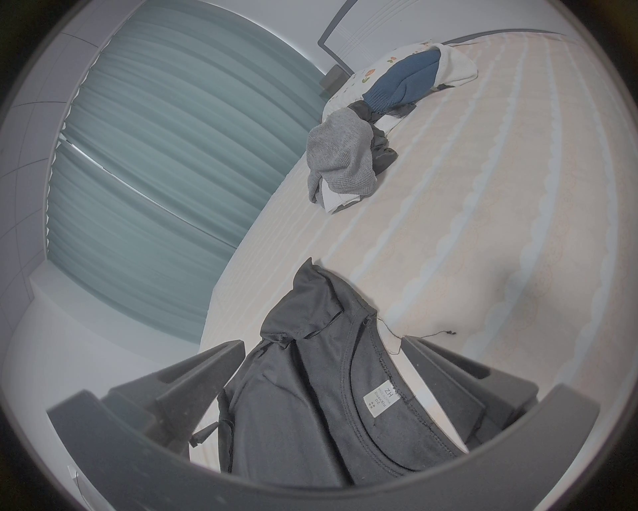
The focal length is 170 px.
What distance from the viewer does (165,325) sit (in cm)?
164.7

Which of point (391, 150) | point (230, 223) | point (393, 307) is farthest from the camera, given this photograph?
point (230, 223)

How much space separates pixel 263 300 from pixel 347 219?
277 mm

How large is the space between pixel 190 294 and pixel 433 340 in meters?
2.102

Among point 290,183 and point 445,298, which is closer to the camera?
point 445,298

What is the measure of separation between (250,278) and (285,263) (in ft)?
0.779

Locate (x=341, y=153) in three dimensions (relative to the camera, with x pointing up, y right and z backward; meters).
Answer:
(0.172, 0.038, -0.263)

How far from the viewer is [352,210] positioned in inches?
11.80

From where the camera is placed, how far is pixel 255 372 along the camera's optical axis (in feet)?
0.926

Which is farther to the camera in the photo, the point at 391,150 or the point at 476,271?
the point at 391,150

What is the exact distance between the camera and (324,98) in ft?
3.786

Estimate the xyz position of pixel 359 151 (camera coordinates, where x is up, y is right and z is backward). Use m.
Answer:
(0.170, 0.067, -0.251)

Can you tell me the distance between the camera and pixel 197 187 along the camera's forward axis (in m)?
1.158

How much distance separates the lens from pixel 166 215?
1157 mm

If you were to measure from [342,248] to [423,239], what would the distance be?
5.00 inches

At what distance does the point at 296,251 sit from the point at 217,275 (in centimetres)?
153.9

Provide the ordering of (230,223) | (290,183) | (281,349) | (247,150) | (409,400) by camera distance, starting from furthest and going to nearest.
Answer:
(230,223) > (247,150) > (290,183) > (281,349) > (409,400)

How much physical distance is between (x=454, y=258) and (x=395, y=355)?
0.106m

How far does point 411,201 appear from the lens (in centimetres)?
20.6

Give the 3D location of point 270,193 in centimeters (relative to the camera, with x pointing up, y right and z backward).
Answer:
(52.2, -40.8, -137.8)

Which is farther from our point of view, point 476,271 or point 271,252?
point 271,252

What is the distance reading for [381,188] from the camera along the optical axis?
26.5 centimetres

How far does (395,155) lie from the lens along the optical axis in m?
0.268
